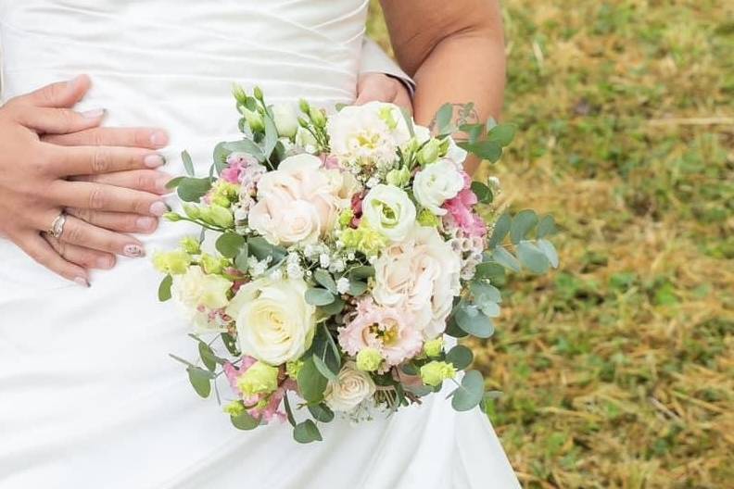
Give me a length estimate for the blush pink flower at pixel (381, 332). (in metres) 0.064 metres.
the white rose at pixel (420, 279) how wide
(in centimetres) 8.6 centimetres.
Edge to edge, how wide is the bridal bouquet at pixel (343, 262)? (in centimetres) 27.0 centimetres.
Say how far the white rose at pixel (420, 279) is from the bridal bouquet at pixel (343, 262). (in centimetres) 6.1 centimetres.
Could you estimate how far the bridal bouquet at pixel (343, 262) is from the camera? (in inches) 47.1 inches.
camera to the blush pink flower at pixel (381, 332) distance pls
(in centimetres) 120.4 centimetres.
